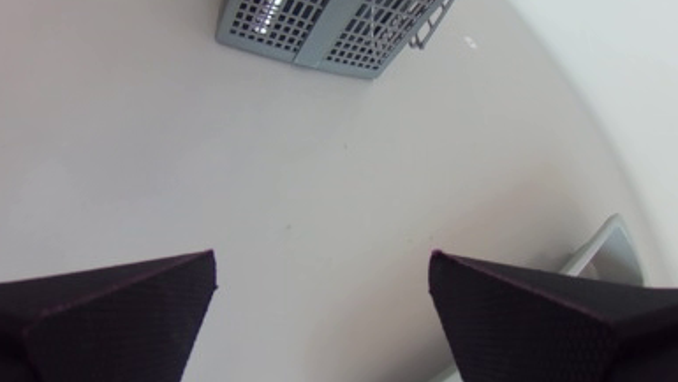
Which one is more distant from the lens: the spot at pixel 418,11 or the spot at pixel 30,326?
spot at pixel 418,11
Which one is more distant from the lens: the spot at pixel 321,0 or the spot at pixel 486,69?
spot at pixel 486,69
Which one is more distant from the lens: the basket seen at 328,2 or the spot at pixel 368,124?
spot at pixel 368,124
